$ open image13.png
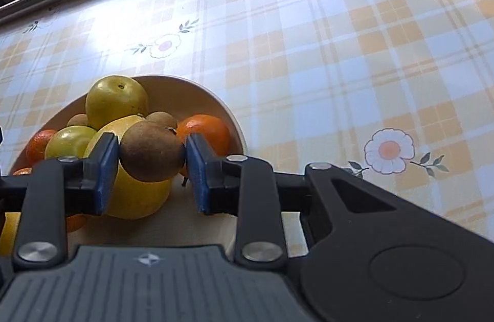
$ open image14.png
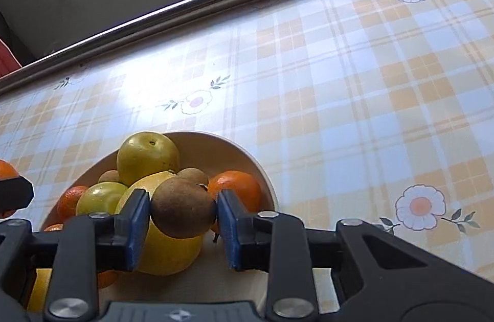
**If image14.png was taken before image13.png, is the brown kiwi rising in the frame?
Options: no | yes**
yes

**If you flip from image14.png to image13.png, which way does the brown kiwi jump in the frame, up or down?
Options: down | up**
up

